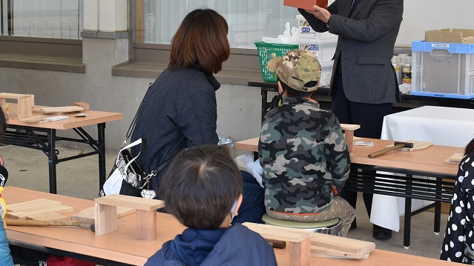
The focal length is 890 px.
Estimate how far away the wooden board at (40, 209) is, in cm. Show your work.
Edge pixels: (6, 209), (73, 209)
True size ≈ 23.1 cm
Size in the image = 73 - 6 = 67 px
Distance from the camera = focal length · true size / size in the image = 890 · 23.1 / 67 = 306.9 cm
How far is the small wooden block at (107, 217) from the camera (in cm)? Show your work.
Edge pixels: (105, 196), (105, 234)
True size ≈ 12.0 cm
Size in the image = 234 - 196 = 38 px
Distance from the camera = focal length · true size / size in the image = 890 · 12.0 / 38 = 281.1 cm
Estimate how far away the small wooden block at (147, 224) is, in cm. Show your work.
Edge pixels: (146, 210), (145, 240)
True size ≈ 9.4 cm
Size in the image = √((146 - 145)² + (240 - 210)²) = 30 px
Distance from the camera = focal length · true size / size in the image = 890 · 9.4 / 30 = 278.9 cm
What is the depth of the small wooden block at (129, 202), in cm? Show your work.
Edge pixels: (97, 198), (163, 206)
True size ≈ 20.9 cm
Size in the image = √((163 - 97)² + (206 - 198)²) = 66 px
Distance from the camera = focal length · true size / size in the image = 890 · 20.9 / 66 = 281.8 cm
